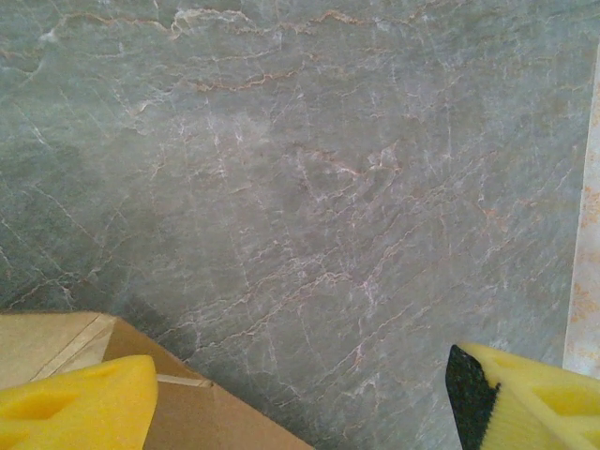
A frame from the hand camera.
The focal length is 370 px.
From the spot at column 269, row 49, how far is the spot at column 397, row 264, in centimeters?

16.2 centimeters.

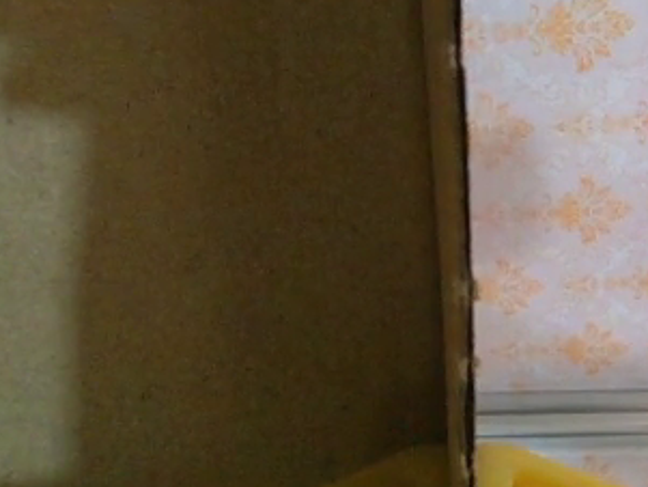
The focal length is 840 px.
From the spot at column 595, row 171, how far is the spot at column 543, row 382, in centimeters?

22.2 centimeters.

